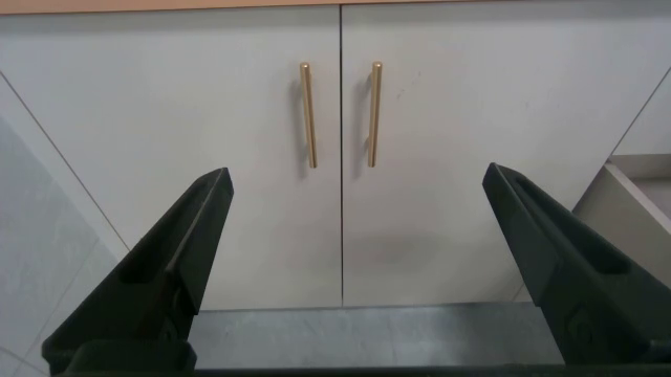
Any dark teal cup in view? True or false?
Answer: False
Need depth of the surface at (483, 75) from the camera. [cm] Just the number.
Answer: 36.0
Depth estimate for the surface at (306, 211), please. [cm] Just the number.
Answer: 50.2
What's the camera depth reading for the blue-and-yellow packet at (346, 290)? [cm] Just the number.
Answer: No blue-and-yellow packet visible
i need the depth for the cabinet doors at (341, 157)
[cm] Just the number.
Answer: 43.7
